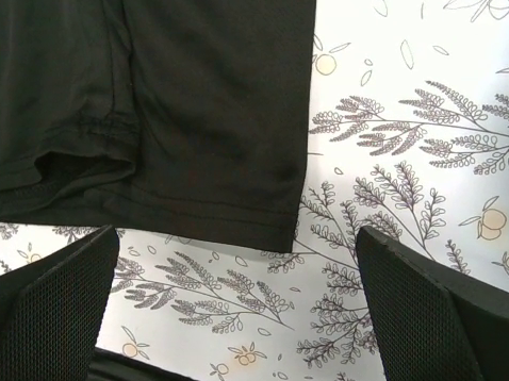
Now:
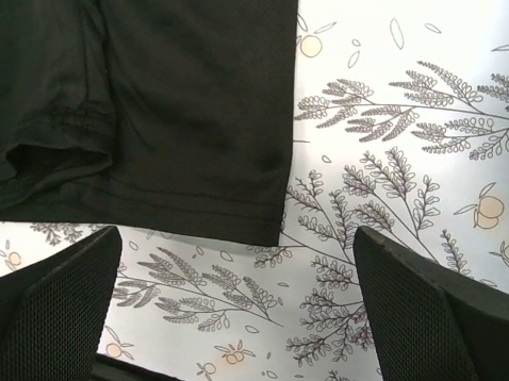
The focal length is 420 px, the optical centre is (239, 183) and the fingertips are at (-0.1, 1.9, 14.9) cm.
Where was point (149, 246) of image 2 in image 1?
[166, 250]
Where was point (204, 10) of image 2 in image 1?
[226, 28]
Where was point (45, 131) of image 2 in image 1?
[73, 140]
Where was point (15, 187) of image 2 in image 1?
[39, 192]
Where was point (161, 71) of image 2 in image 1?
[183, 85]
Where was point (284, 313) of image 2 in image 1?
[296, 316]
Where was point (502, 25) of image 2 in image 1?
[505, 49]
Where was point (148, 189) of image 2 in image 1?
[168, 196]
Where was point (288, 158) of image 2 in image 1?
[302, 169]
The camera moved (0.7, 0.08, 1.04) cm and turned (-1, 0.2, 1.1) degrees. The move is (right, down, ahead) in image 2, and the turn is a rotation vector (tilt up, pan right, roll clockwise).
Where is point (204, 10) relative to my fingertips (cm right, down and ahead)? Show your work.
Same point in image 1: (226, 28)
Lens distortion: small
Without the rotation = (226, 28) rotated by (1, -0.2, -1.1) degrees = (221, 20)
Parallax in x = 221 − 204 = 17 px
Pixels from centre = 221 − 239 = -18 px
Depth = (focal length × move right − pixels from centre × move ahead) / parallax = (420 × 0.7 − (-18) × 1.04) / 17 = (294 − (-18.72)) / 17 = 312.72 / 17 = 18.4 cm
Right of the camera = (x − centre x) × depth / focal length = (204 − 239) × 18.4 / 420 = -1.5 cm
Down from the camera = (y − centre y) × depth / focal length = (10 − 183) × 18.4 / 420 = -7.6 cm
From the fingertips = (right, down, depth) − fingertips = (-1.5, -7.6, 18.4) − (-0.1, 1.9, 14.9) = (-1.4, -9.5, 3.5) cm
Between the fingers? no
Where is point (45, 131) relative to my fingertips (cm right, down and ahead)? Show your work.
Same point in image 1: (73, 140)
Lens distortion: small
Without the rotation = (73, 140) rotated by (1, -0.2, -1.1) degrees = (70, 136)
Parallax in x = 70 − 45 = 25 px
Pixels from centre = 70 − 239 = -169 px
Depth = (focal length × move right − pixels from centre × move ahead) / parallax = (420 × 0.7 − (-169) × 1.04) / 25 = (294 − (-175.76)) / 25 = 469.76 / 25 = 18.8 cm
Right of the camera = (x − centre x) × depth / focal length = (45 − 239) × 18.8 / 420 = -8.7 cm
Down from the camera = (y − centre y) × depth / focal length = (131 − 183) × 18.8 / 420 = -2.3 cm
From the fingertips = (right, down, depth) − fingertips = (-8.7, -2.3, 18.8) − (-0.1, 1.9, 14.9) = (-8.6, -4.2, 3.9) cm
Between the fingers? no
